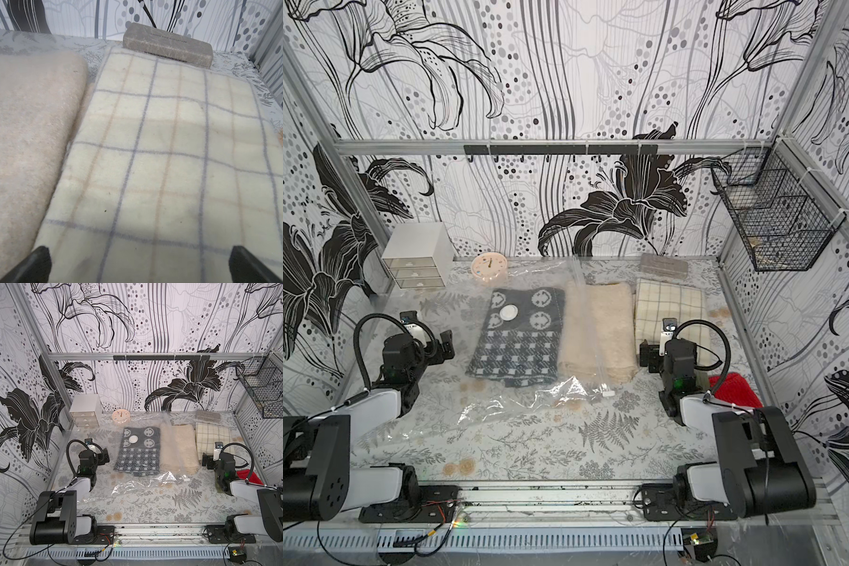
<question>Can you confirm the jaws are lined up with the cream checked cloth seen at <164, 171> to within 8 mm?</question>
<answer>no</answer>
<question>Along the gripper's forward direction, how far do the fingertips have left to the cream checked cloth seen at <164, 171>?</question>
<answer>72 mm</answer>
